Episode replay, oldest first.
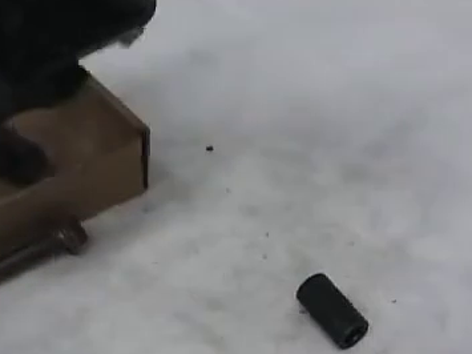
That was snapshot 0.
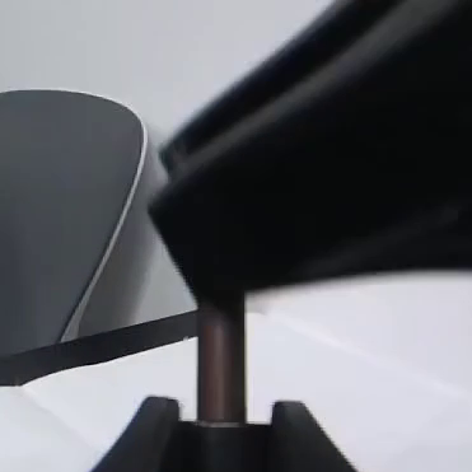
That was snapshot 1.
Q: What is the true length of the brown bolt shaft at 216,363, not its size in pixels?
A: 2.1cm
